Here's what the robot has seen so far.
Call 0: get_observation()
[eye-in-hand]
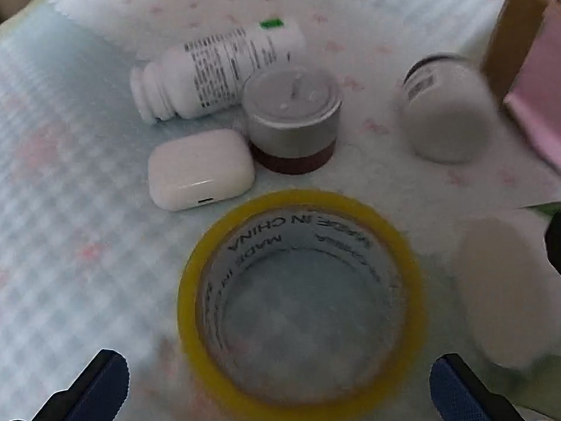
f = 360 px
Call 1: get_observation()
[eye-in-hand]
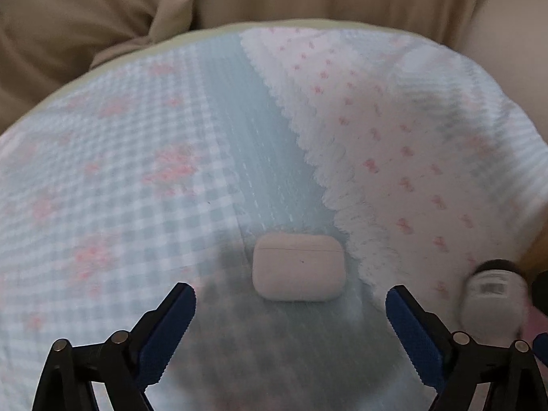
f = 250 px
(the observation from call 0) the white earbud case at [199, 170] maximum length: 0.058m
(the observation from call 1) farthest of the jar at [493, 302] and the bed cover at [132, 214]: the bed cover
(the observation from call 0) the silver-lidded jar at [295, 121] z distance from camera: 0.167m
